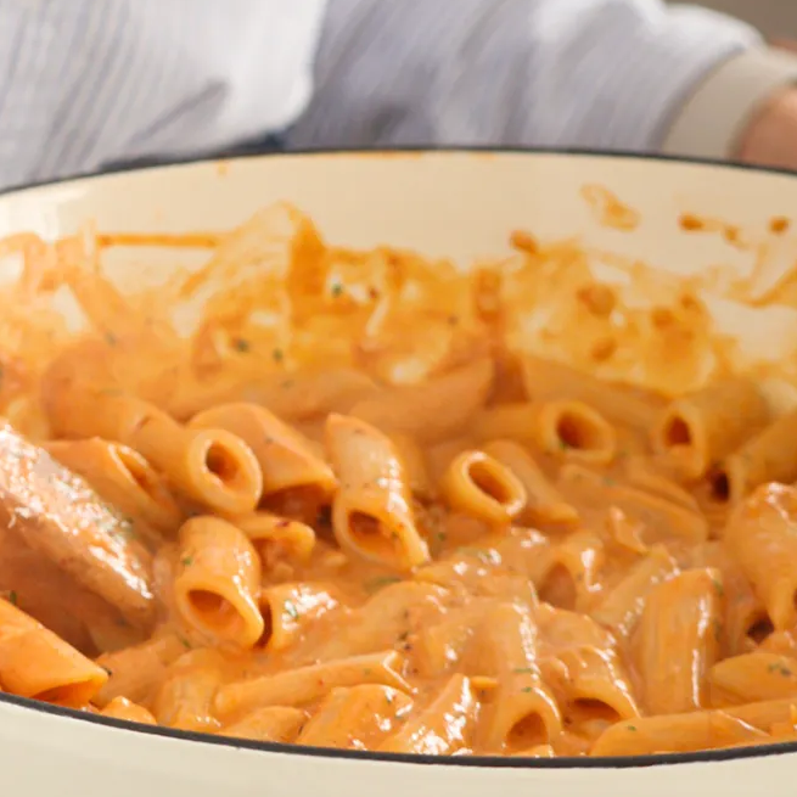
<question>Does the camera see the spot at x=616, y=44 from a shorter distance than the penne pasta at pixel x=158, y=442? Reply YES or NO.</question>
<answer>NO</answer>
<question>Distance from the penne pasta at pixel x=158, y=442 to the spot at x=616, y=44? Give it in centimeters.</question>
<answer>approx. 19.5 centimetres</answer>
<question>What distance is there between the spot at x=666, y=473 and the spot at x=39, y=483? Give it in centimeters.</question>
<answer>approx. 12.8 centimetres</answer>
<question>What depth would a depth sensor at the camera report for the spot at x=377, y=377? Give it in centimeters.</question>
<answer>approx. 61.7 centimetres</answer>
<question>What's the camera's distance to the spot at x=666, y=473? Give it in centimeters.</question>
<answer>approx. 59.2 centimetres</answer>
